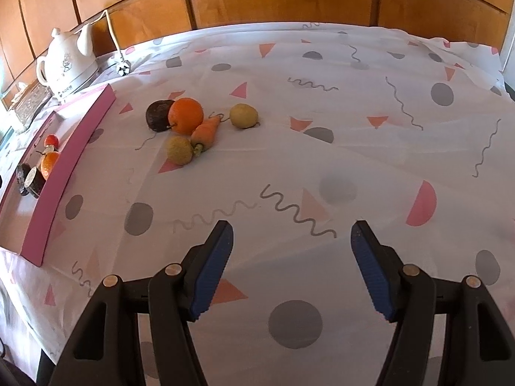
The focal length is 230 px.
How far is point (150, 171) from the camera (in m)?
0.19
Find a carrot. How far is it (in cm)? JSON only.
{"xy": [203, 136], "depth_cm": 20.0}
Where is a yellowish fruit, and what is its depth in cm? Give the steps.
Pixel: (243, 115)
Edge pixels: (229, 116), (258, 116)
Size in the image = 258 - 229 = 29 px
Physical size: about 2.9 cm
Distance = focal length * physical size / size in the image = 230 * 2.9 / 29 = 23.0 cm
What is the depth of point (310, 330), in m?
0.10
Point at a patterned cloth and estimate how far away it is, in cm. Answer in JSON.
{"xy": [394, 130], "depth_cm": 21.5}
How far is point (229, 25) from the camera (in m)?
0.41
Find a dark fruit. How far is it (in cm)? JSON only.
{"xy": [156, 115], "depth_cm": 22.1}
